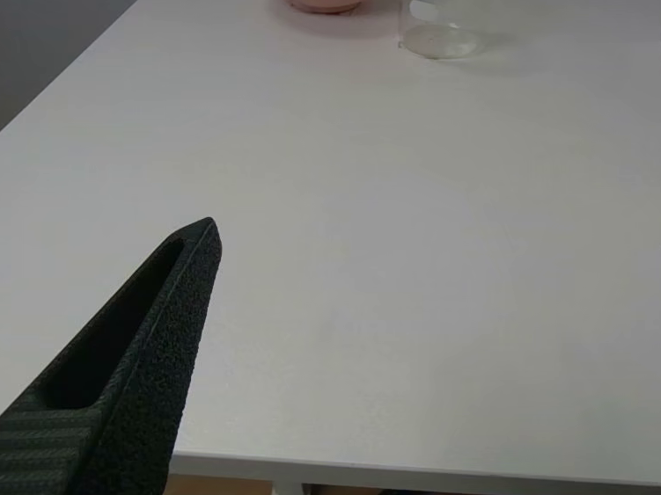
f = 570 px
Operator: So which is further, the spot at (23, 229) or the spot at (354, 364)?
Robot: The spot at (23, 229) is the farther one.
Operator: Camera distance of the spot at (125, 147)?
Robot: The camera is 37.8 cm from the spot at (125, 147).
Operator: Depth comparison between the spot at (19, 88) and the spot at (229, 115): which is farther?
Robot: The spot at (19, 88) is further away.
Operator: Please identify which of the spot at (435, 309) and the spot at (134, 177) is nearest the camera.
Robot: It looks like the spot at (435, 309) is nearer.
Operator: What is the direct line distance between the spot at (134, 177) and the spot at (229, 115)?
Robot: Somewhere around 8.4 cm.
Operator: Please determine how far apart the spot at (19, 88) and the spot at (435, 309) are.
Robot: About 83.2 cm, straight-line.
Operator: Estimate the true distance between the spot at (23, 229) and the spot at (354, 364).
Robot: It's about 19.7 cm.
